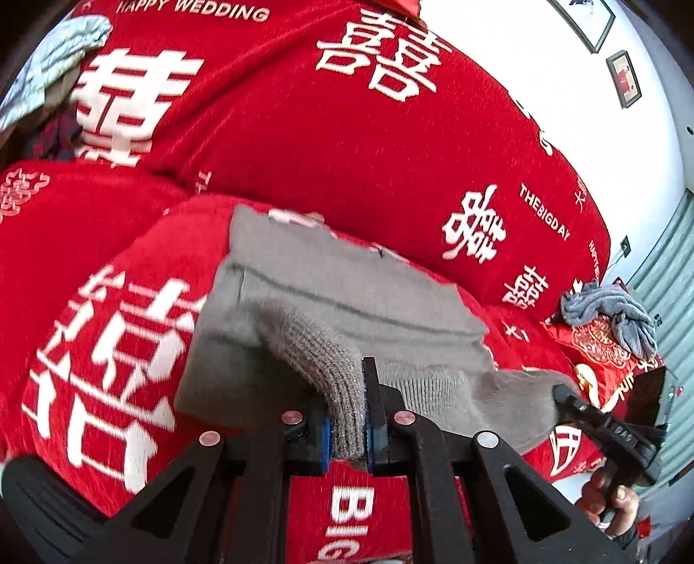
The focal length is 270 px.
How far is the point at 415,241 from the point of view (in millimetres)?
567

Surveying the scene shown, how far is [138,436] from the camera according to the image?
129 mm

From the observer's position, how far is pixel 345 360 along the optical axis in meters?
0.100

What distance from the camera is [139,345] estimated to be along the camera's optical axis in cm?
17.1

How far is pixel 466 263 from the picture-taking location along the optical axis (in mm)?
611

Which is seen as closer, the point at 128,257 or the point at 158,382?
the point at 158,382

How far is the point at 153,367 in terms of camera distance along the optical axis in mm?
167

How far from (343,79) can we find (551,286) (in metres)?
0.864

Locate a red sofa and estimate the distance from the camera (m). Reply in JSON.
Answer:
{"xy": [347, 130], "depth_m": 0.421}

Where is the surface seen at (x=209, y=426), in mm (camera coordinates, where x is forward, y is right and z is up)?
(159, -102, -95)

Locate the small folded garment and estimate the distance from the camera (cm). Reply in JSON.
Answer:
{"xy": [347, 304], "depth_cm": 30.8}

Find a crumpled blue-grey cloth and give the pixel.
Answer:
(606, 301)

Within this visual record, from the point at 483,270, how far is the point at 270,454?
0.696 m

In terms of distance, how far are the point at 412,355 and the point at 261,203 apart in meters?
0.392

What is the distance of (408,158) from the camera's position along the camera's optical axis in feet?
1.524

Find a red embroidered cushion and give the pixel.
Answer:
(598, 352)

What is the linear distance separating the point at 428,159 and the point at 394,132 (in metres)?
0.089

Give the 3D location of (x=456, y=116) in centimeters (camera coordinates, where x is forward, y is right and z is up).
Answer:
(44.3, 22.7, 38.3)

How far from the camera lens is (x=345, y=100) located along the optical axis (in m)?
0.397

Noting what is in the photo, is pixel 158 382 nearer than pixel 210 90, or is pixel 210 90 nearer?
pixel 158 382

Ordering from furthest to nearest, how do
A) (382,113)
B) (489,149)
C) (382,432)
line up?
(489,149), (382,113), (382,432)
